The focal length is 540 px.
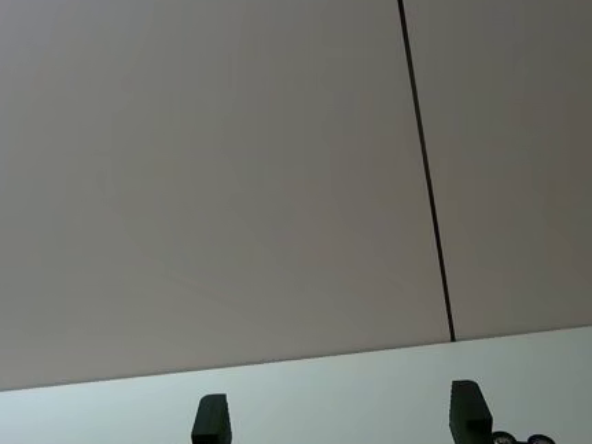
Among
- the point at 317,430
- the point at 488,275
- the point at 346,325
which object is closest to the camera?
the point at 317,430

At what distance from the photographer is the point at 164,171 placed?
0.55 meters

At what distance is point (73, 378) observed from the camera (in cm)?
67.2

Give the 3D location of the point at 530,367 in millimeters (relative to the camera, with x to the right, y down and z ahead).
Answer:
(218, 136, 485)

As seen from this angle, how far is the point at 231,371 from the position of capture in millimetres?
604

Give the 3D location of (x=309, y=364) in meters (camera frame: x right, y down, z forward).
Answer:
(0.015, 0.155, 0.578)

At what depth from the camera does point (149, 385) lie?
2.027 feet

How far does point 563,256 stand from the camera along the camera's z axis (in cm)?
49.9

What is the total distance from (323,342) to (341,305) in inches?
2.05

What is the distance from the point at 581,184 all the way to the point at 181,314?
429 millimetres

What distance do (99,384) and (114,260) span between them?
0.17m

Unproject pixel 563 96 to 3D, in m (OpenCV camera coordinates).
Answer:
(0.227, -0.106, 0.449)

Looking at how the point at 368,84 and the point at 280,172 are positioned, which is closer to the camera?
the point at 368,84

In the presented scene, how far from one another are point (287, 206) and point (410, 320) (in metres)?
0.17

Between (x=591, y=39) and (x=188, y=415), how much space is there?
0.51 m

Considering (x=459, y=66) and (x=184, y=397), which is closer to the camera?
(x=459, y=66)

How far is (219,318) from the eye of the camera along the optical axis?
0.60m

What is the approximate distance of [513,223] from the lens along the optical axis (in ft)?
1.63

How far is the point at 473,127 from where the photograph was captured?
1.553ft

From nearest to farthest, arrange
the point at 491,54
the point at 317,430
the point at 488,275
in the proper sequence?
1. the point at 491,54
2. the point at 317,430
3. the point at 488,275

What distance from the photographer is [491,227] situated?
0.50 m

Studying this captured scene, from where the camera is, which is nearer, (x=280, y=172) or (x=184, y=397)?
(x=280, y=172)

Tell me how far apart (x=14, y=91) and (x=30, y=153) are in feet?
0.20
